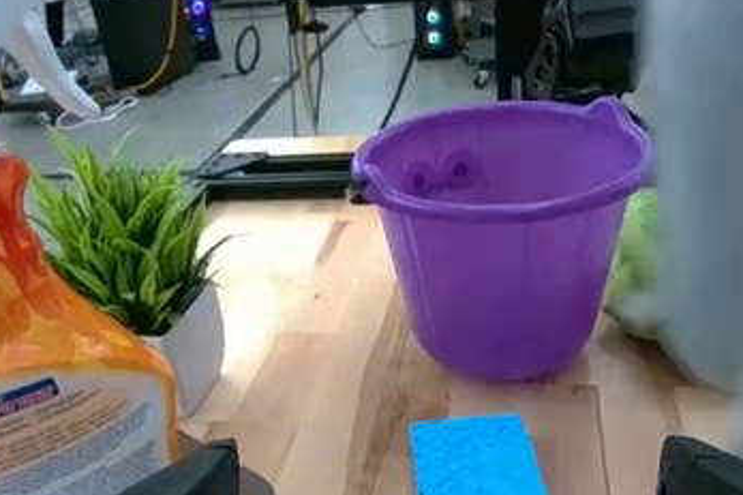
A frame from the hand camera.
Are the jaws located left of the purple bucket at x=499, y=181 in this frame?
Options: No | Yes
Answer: Yes
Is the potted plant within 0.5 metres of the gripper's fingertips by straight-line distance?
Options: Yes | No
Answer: Yes
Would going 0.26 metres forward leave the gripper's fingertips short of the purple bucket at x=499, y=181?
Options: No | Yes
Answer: Yes
